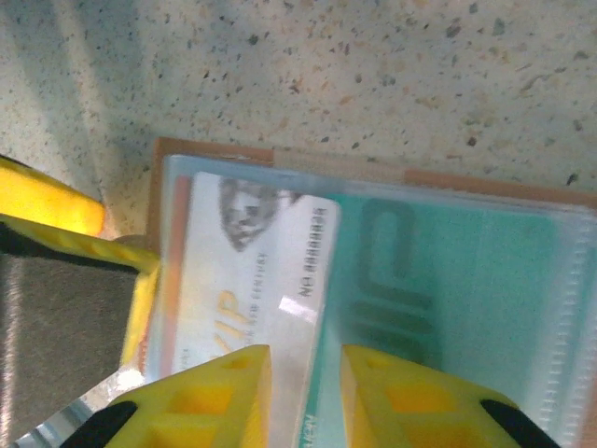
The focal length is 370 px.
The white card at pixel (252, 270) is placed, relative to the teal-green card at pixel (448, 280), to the left in this shot.
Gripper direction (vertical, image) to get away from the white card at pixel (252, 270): down.
